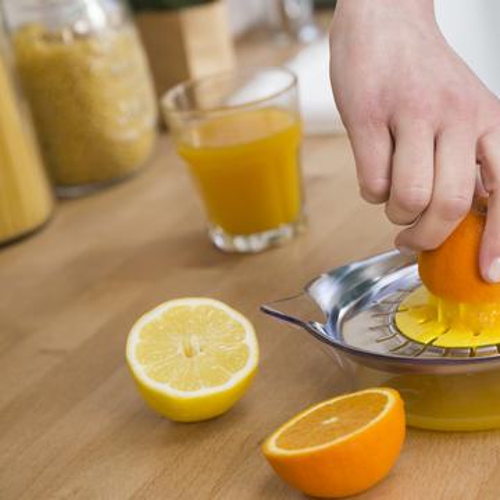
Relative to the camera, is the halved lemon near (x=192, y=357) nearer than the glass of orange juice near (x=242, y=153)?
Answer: yes
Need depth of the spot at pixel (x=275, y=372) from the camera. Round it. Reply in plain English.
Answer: It's 0.84 m away.
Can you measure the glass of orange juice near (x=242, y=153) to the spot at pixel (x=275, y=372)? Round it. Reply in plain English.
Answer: Just about 0.16 m.
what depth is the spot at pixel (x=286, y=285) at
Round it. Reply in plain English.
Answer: Around 0.92 m.
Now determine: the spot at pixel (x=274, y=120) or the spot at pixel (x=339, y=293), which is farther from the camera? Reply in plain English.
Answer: It would be the spot at pixel (x=274, y=120).
